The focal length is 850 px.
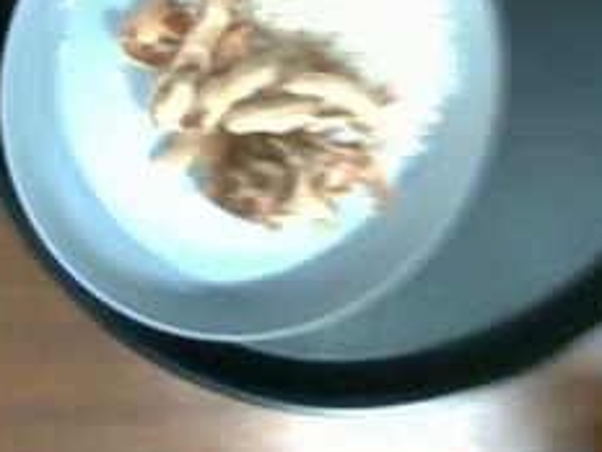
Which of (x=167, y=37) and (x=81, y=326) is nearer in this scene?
(x=167, y=37)

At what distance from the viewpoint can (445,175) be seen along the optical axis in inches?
13.75

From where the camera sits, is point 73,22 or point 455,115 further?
point 455,115

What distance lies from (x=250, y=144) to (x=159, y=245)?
0.058m

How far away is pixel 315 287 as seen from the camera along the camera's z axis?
1.157 feet

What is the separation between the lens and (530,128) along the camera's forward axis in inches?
14.55

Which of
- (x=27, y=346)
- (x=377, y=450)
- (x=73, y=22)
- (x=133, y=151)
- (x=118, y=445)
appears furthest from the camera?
(x=377, y=450)

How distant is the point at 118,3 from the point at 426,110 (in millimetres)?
128

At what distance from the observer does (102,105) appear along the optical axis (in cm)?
30.1

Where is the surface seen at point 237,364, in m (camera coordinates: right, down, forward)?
(-0.027, 0.059, 0.355)

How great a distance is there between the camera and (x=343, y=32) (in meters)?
0.315

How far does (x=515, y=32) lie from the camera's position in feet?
1.150

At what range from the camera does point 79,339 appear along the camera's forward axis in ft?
1.112

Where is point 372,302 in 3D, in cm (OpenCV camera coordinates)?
(2.9, 3.2, 35.1)

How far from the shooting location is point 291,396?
363 mm

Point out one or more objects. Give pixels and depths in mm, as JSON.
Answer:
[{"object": "plate", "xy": [81, 92], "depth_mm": 298}]

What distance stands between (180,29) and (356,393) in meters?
0.179

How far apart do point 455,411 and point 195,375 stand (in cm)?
14.6
